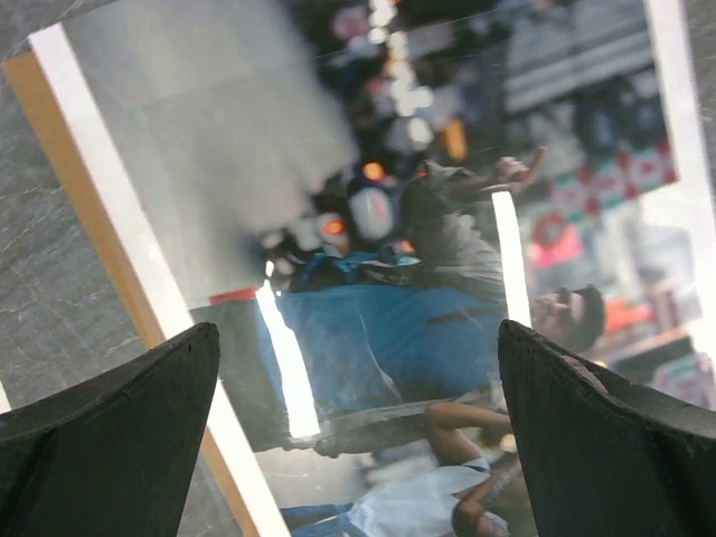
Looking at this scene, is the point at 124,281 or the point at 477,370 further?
the point at 477,370

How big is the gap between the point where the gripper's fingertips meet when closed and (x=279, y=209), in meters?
0.111

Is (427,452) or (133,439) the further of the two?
(427,452)

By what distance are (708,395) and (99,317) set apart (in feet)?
1.139

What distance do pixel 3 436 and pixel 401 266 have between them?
0.661 ft

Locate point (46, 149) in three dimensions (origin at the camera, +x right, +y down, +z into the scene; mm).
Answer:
(-147, -56, 228)

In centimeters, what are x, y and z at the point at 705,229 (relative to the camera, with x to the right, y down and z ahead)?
(19.1, -2.1, 26.2)

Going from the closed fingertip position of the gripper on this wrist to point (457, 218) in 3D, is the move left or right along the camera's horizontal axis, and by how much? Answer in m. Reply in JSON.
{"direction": "right", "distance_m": 0.052}

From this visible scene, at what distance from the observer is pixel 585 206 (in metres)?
0.253

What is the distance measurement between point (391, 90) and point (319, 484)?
0.217 m

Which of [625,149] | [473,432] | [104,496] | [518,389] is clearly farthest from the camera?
[473,432]

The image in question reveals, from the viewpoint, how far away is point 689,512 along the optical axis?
62 mm

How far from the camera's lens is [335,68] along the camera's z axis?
0.753 ft

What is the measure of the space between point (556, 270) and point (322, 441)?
15.9 centimetres

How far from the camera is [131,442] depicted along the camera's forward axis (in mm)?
92

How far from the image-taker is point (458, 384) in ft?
0.881

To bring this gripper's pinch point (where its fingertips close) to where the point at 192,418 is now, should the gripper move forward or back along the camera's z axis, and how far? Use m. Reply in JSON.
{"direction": "back", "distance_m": 0.025}

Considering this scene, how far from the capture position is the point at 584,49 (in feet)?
0.777

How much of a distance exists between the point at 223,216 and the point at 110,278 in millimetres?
65

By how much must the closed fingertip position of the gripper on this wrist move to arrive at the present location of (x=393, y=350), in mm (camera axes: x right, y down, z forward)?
(20, 25, 112)

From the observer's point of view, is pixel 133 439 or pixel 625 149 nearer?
pixel 133 439

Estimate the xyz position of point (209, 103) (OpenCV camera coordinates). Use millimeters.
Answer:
(-70, -78, 228)

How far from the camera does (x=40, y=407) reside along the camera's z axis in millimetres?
83

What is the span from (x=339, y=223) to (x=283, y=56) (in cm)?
8.3

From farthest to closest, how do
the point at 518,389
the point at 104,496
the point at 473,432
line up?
the point at 473,432, the point at 518,389, the point at 104,496

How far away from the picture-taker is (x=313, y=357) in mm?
259

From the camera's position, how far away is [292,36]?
226mm
